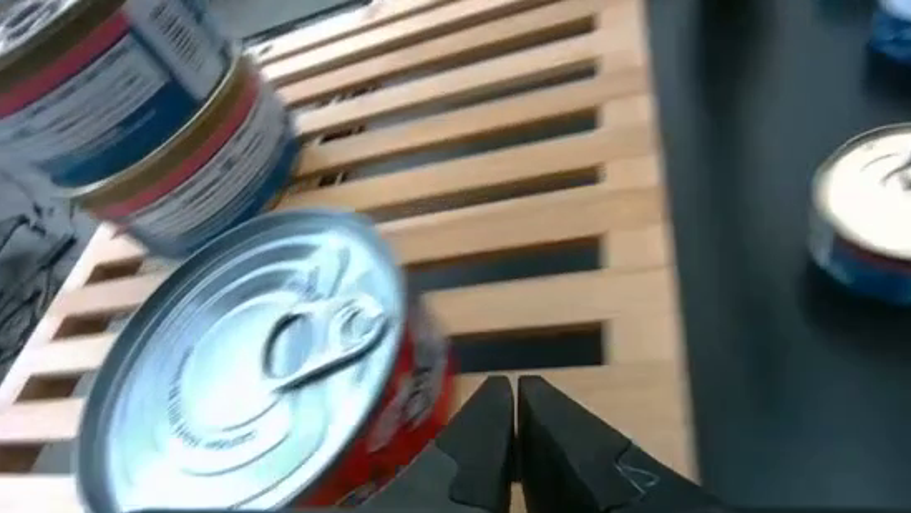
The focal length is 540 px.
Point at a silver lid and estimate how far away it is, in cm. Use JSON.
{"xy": [241, 381], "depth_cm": 11.5}
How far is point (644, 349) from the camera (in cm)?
12.2
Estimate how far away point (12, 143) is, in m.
0.164
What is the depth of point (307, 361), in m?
0.112
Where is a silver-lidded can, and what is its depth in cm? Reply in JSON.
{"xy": [901, 206], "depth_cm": 24.8}
